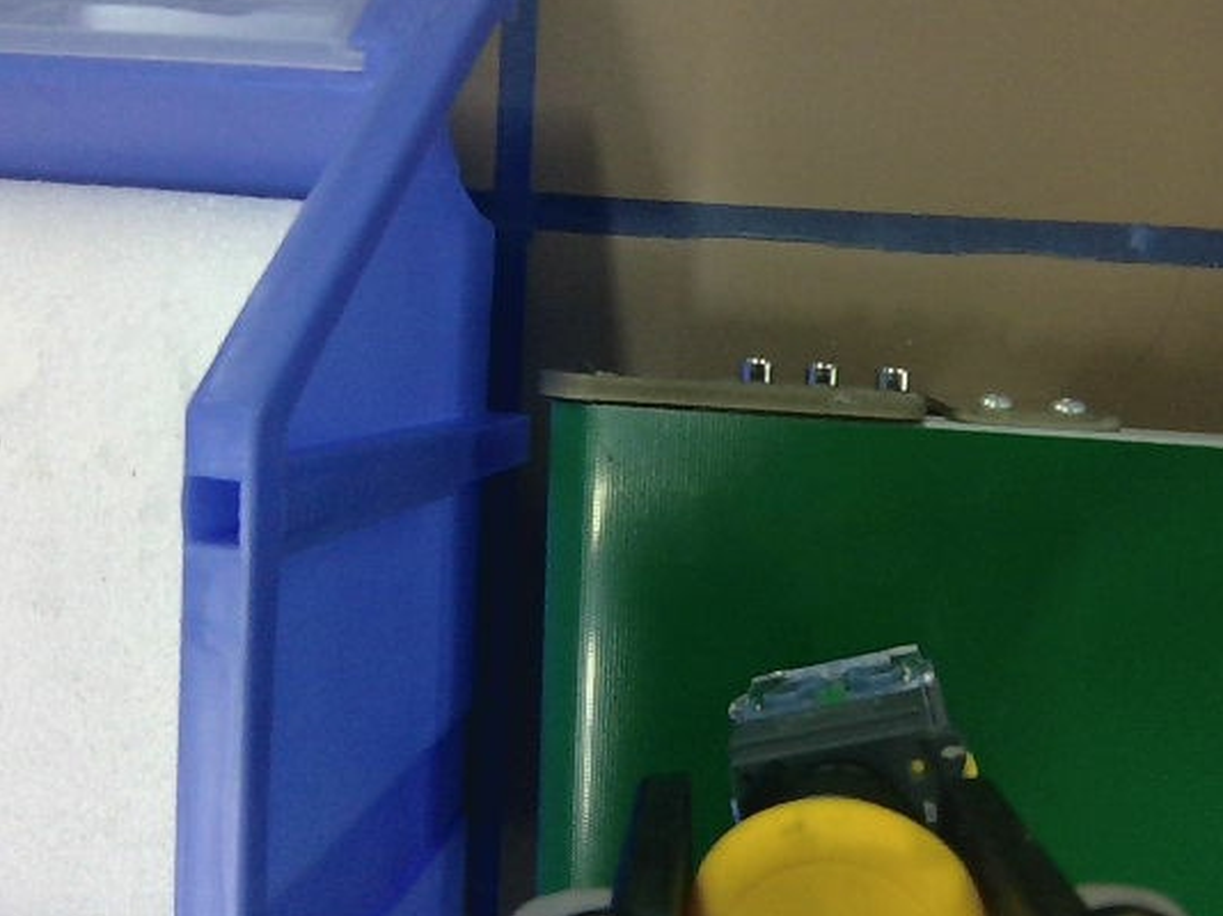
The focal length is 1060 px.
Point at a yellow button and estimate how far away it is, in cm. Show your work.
Position in the image: (832, 903)
Endpoints: (692, 902), (981, 902)
Size in the image = 981 − 692 = 289 px
True size ≈ 3.6 cm
Depth = focal length × true size / size in the image = 1060 × 3.6 / 289 = 13.2 cm
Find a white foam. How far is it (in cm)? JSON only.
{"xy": [120, 285], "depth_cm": 27.3}
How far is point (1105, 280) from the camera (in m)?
0.275
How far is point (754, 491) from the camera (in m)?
0.218
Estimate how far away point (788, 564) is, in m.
0.219
